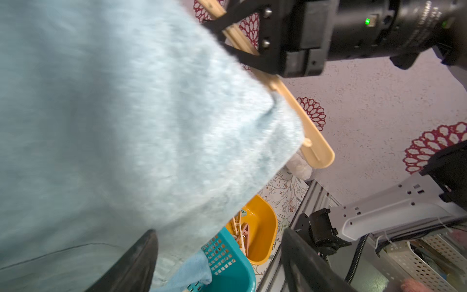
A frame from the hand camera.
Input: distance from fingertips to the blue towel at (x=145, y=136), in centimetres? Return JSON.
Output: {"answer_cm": 6.8}
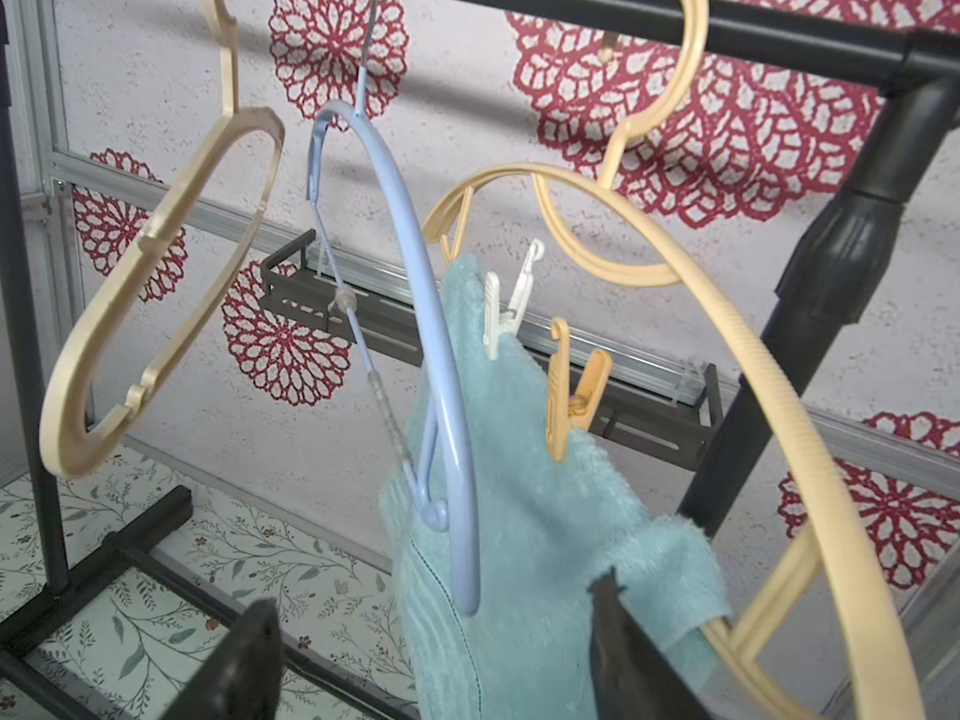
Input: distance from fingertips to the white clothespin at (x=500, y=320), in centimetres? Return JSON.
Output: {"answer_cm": 25.1}
